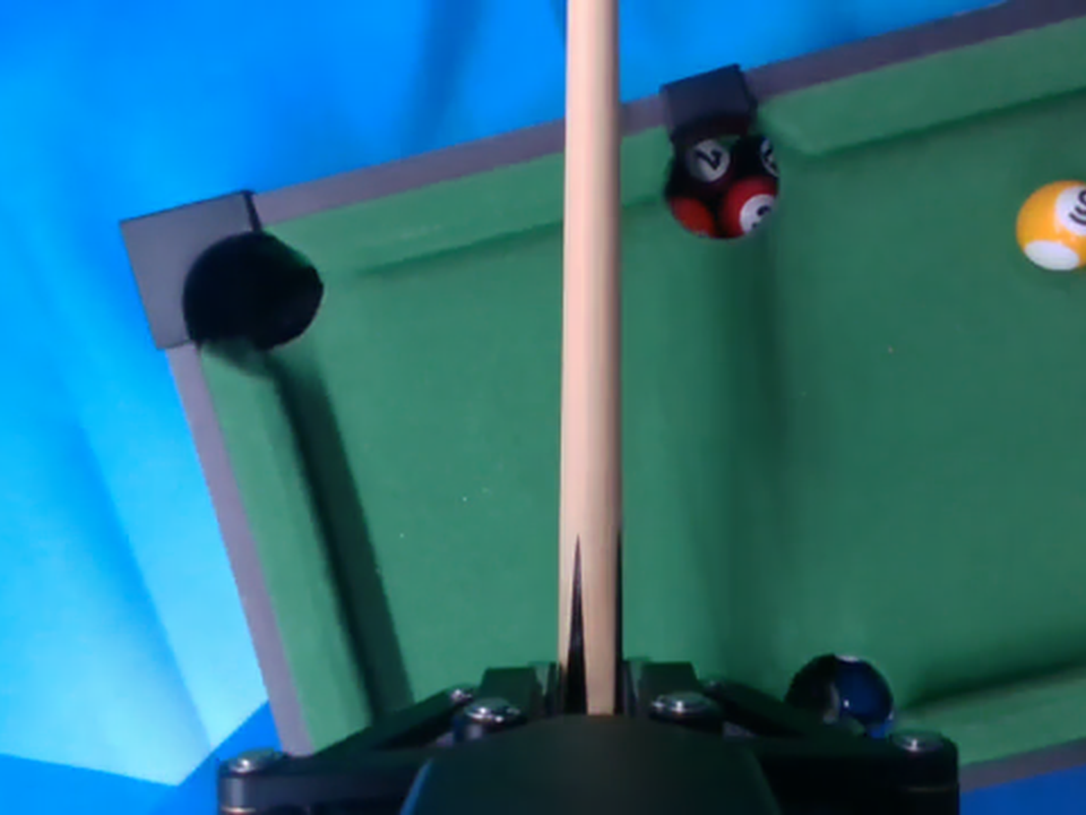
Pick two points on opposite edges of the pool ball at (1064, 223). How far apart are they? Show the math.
Actual size ~ 2.5 cm
Endpoints: (1064, 182), (1064, 270)
Size in the image = 270 - 182 = 88 px
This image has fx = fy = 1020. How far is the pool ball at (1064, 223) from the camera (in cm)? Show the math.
Distance from the camera = focal length * actual size / size in the image = 1020 * 2.5 / 88 = 29.0 cm
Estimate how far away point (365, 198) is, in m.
0.296
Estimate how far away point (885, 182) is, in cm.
31.1
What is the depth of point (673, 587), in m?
0.330
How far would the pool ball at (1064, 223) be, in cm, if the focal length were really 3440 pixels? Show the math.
Distance from the camera = focal length * actual size / size in the image = 3440 * 2.5 / 88 = 97.7 cm
